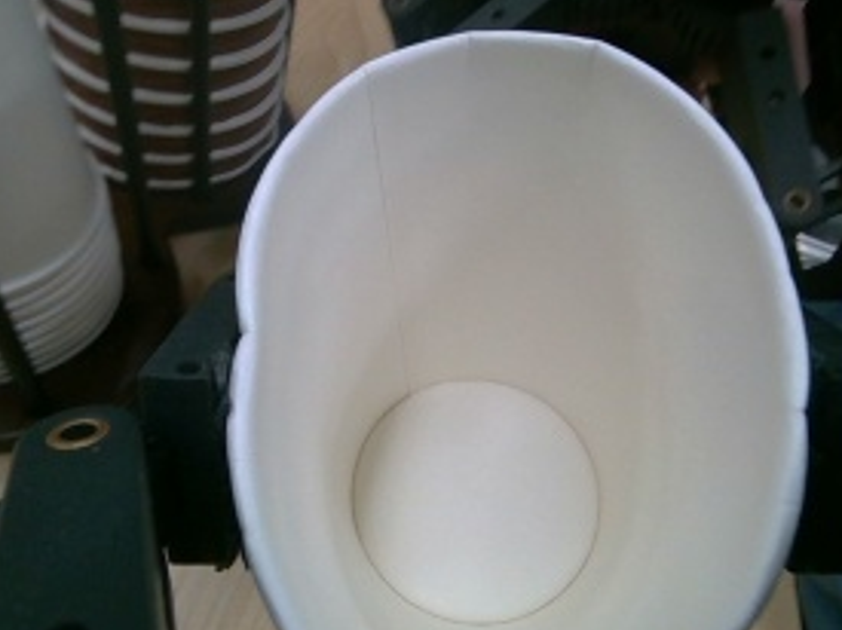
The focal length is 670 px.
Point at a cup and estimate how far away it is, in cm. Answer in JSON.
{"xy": [518, 310], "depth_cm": 11.9}
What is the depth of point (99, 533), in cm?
5.6
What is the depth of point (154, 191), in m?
0.261
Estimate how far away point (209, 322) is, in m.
0.080
